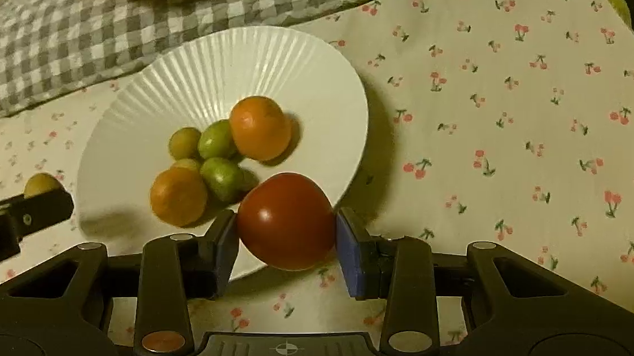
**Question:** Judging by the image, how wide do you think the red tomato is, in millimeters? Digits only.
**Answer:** 31

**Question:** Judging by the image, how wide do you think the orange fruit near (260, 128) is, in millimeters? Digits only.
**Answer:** 39

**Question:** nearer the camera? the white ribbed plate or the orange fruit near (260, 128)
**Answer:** orange fruit

